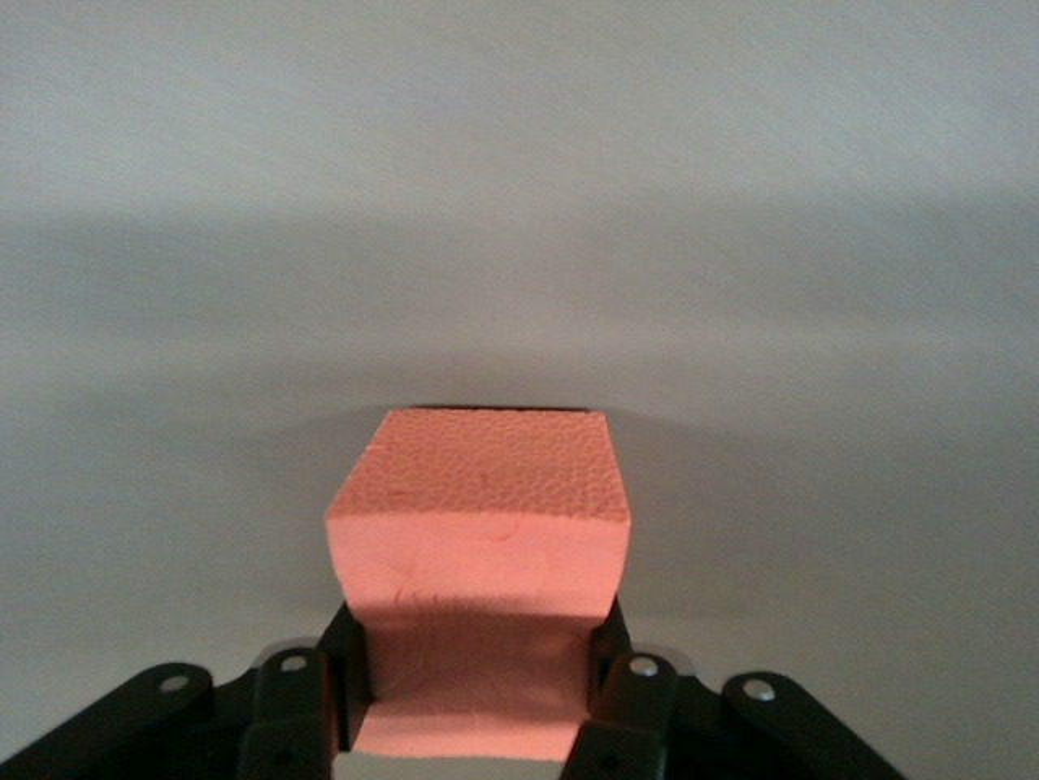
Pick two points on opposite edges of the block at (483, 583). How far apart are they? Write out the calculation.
True size ≈ 5.7 cm
Endpoints: (340, 580), (617, 586)
Size in pixels = √((617 − 340)² + (586 − 580)²) = 277 px
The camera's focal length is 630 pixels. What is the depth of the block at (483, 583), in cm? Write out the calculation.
Depth = focal length × true size / size in pixels = 630 × 5.7 / 277 = 13.0 cm
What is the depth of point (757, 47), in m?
0.152
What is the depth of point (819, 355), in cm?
17.4
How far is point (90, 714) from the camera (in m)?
0.099
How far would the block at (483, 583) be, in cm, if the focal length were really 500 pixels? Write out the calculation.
Depth = focal length × true size / size in pixels = 500 × 5.7 / 277 = 10.3 cm
